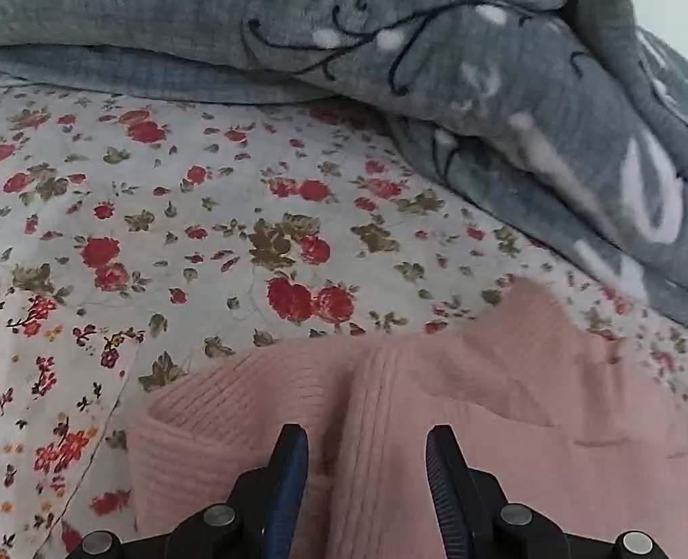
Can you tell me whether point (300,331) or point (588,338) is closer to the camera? Point (300,331)
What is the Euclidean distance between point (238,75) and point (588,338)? 27.8 cm
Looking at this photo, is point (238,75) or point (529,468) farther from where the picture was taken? Point (238,75)
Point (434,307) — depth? 20.8 cm
